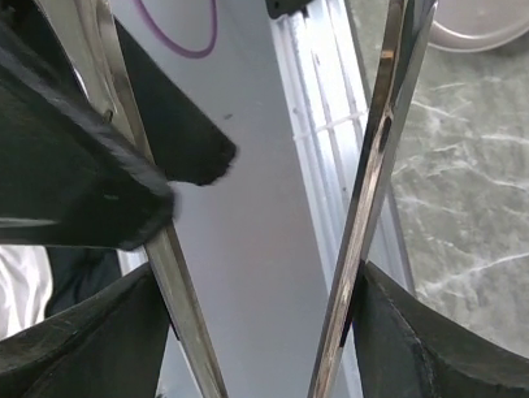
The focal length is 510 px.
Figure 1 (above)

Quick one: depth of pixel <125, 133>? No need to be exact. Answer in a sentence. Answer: The depth is 0.10 meters.
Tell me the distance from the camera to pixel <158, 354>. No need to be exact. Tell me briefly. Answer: Roughly 0.13 meters.
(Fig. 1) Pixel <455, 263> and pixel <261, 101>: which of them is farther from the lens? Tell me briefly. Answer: Farther: pixel <261, 101>
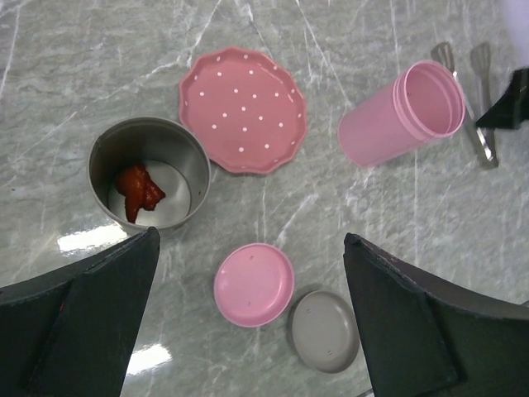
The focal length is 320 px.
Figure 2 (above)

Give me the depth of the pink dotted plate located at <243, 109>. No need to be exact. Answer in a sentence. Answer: I'd say 0.49 meters.
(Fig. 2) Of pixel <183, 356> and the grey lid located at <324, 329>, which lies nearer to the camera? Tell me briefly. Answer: Should be pixel <183, 356>.
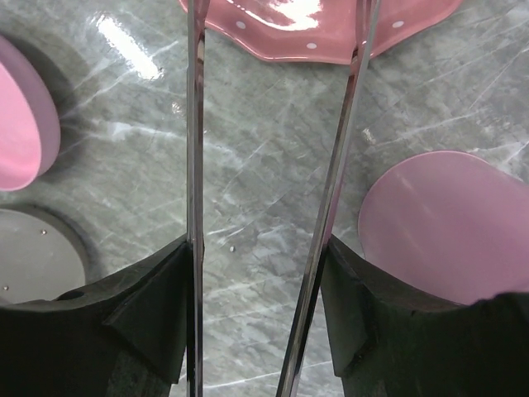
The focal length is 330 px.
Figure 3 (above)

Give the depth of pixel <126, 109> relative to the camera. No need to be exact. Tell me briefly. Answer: Approximately 0.23 meters.
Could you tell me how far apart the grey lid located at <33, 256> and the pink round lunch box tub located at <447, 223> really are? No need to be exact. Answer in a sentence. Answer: That's roughly 0.33 meters.
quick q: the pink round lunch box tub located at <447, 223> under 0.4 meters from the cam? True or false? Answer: true
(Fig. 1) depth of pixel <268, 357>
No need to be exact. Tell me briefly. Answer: Around 0.55 meters.
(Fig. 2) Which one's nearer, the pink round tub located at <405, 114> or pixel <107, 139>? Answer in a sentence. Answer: I'd say pixel <107, 139>.
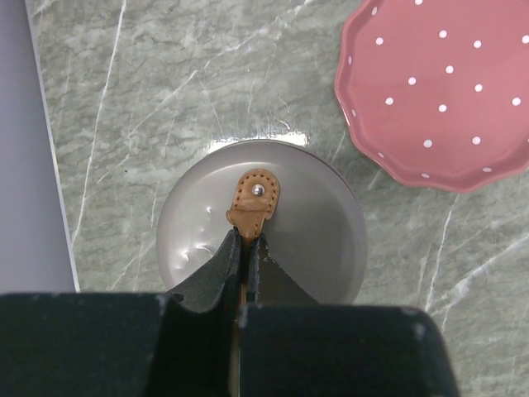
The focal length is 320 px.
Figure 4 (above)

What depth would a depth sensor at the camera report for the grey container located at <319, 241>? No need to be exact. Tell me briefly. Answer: Roughly 0.15 meters.
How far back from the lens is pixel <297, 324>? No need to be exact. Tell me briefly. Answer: Close to 0.03 meters.
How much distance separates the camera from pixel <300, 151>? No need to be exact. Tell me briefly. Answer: 0.16 meters, roughly.
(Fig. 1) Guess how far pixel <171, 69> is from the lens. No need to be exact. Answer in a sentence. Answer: The depth is 0.64 meters.
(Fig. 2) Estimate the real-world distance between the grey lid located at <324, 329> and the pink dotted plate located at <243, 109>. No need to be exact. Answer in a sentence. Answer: That's roughly 0.35 meters.
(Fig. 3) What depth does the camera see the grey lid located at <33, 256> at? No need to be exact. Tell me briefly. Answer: Maybe 0.27 meters.
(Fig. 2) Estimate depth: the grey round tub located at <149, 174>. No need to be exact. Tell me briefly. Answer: 0.42 meters.
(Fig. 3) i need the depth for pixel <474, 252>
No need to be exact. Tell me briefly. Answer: Depth: 0.24 meters.
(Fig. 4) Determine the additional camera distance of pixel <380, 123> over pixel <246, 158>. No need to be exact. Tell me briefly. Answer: By about 0.13 meters.
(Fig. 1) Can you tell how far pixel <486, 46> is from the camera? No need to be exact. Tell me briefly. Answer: Maybe 0.31 meters.
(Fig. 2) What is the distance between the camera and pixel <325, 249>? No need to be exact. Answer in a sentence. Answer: That's 0.51 meters.
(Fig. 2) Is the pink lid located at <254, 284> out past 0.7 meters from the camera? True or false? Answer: false
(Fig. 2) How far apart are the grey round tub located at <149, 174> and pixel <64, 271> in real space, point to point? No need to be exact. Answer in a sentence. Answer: My estimate is 0.34 meters.
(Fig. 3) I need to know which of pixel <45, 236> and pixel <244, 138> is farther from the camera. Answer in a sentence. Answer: I'd go with pixel <45, 236>.
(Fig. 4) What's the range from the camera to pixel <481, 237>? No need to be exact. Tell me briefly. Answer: Approximately 0.30 meters.
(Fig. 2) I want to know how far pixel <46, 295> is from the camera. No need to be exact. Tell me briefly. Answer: Roughly 0.08 meters from the viewpoint.
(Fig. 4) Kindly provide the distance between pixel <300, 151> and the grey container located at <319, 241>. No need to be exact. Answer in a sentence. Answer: The distance is about 0.04 meters.
